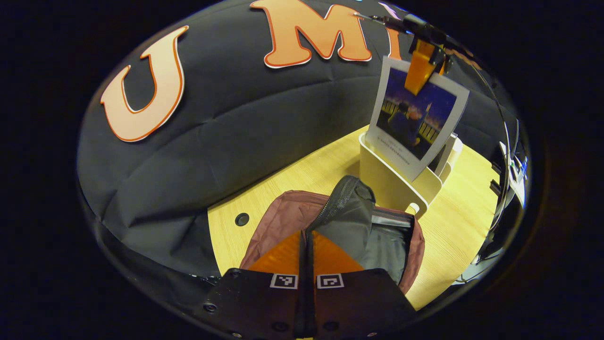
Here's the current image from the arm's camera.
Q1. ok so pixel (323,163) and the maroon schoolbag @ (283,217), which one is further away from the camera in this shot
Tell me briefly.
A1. Pixel (323,163).

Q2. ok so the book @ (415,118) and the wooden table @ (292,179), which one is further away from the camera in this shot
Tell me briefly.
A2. The wooden table.

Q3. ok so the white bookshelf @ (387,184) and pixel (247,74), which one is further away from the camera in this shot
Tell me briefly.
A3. The white bookshelf @ (387,184).

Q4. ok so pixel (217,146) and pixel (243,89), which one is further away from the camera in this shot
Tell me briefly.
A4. Pixel (217,146).

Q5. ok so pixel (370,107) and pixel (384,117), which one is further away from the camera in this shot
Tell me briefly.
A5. Pixel (370,107).

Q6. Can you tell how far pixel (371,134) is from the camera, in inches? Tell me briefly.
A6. 12.7 in or so.

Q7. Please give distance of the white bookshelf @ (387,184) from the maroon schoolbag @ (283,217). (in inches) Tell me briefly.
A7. I'd say 9.8 in.

